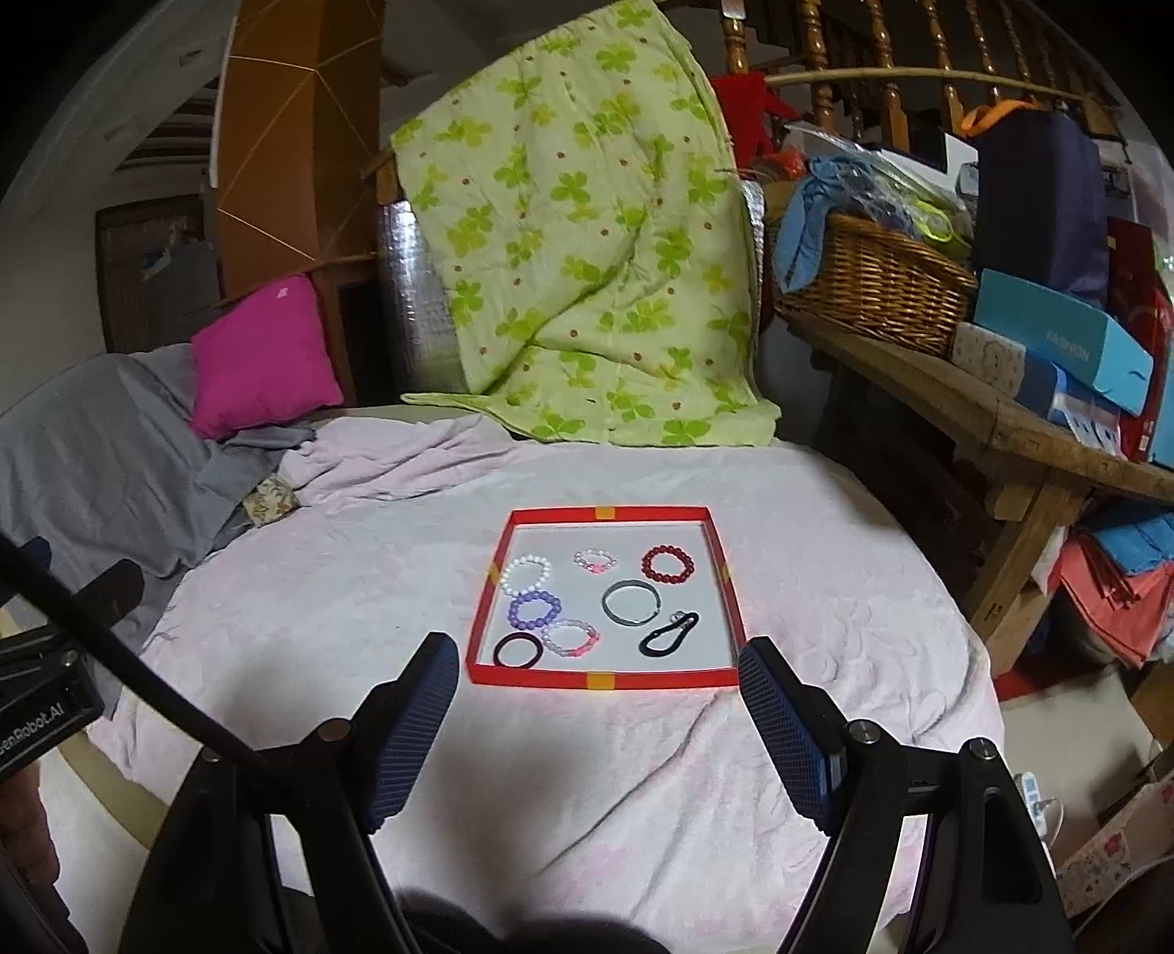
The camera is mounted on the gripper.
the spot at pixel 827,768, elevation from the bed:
0.279m.
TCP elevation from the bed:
0.254m.
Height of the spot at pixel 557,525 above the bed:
0.015m.
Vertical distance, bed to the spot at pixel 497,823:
0.000m.
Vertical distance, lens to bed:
0.355m.
